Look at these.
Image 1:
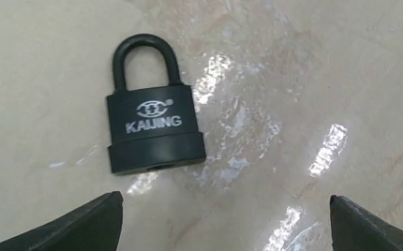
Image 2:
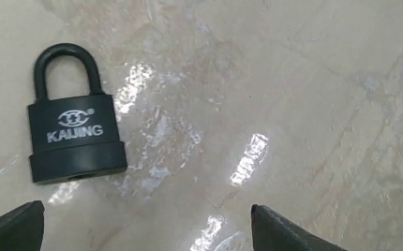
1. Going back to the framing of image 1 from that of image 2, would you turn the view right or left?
Left.
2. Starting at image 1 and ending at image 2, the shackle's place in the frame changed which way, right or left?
Left.
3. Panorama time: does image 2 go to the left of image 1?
No.
